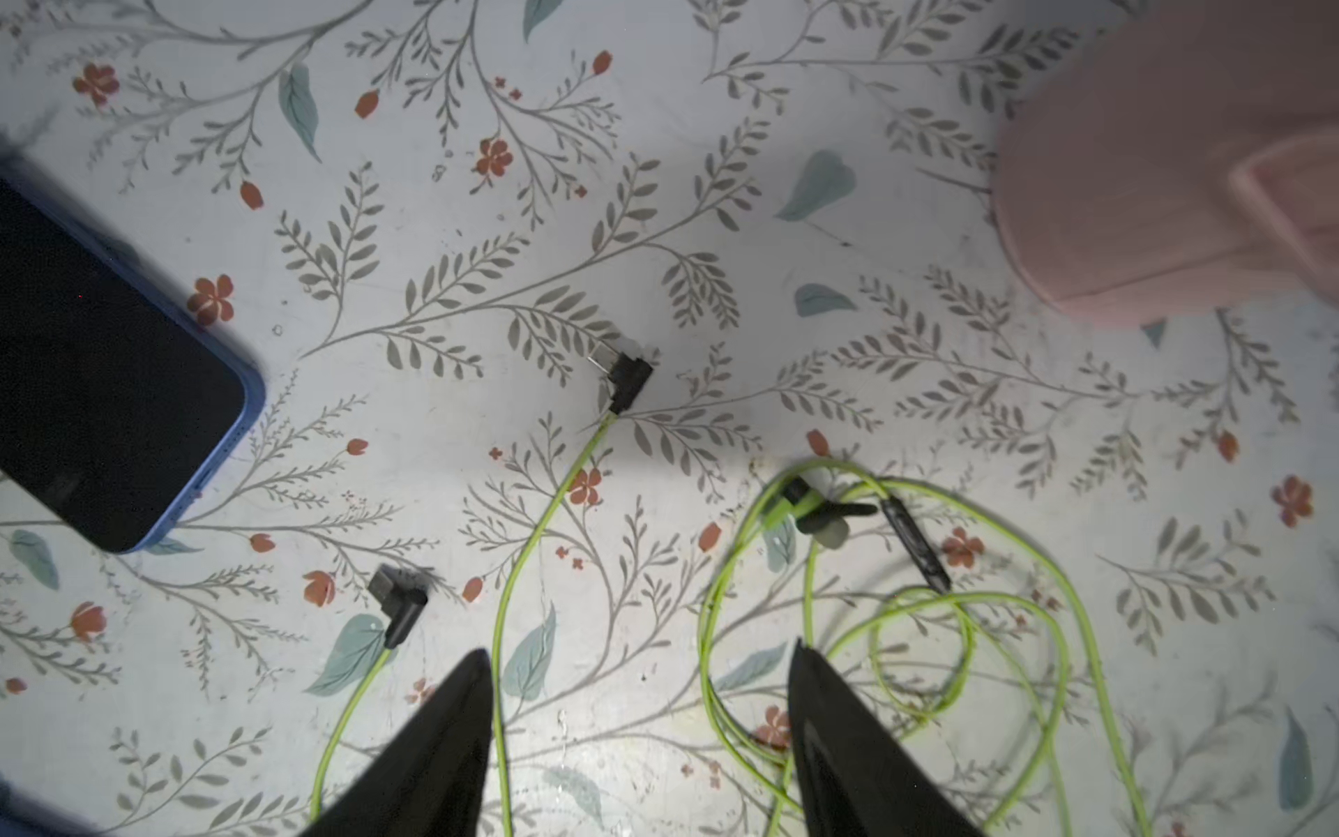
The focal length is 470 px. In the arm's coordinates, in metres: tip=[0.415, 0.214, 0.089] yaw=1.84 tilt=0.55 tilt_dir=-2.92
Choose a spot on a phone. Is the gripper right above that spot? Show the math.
Phone: at (132, 402)
Spot straight below the gripper: (645, 583)
Error right in the picture ≈ -0.171 m
Error up in the picture ≈ 0.058 m
Picture right, in the arm's axes = (cos(yaw), sin(yaw)) = (cos(1.84), sin(1.84)) = (-0.266, 0.964)
Picture up, in the arm's axes = (-sin(yaw), cos(yaw)) = (-0.964, -0.266)
Move = error right × picture right + error up × picture up = -0.171 × (-0.266, 0.964) + 0.058 × (-0.964, -0.266) = (-0.010, -0.180) m
New position = tip + move = (0.415, 0.214) + (-0.010, -0.180) = (0.405, 0.034) m
Length of the move = √((-0.010)² + (-0.180)²) = 0.180 m
Lined up (within 0.02 m)? 0.180 ≥ 0.02, so no
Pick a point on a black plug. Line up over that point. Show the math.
Black plug: at (402, 600)
Spot straight below the gripper: (645, 583)
Error right in the picture ≈ -0.081 m
Error up in the picture ≈ -0.003 m
Picture right, in the arm's axes = (cos(yaw), sin(yaw)) = (cos(1.84), sin(1.84)) = (-0.266, 0.964)
Picture up, in the arm's axes = (-sin(yaw), cos(yaw)) = (-0.964, -0.266)
Move = error right × picture right + error up × picture up = -0.081 × (-0.266, 0.964) + (-0.003) × (-0.964, -0.266) = (0.024, -0.077) m
New position = tip + move = (0.415, 0.214) + (0.024, -0.077) = (0.439, 0.137) m
Length of the move = √(0.024² + (-0.077)²) = 0.081 m
Lined up before the move (within 0.02 m)? 0.081 ≥ 0.02, so no
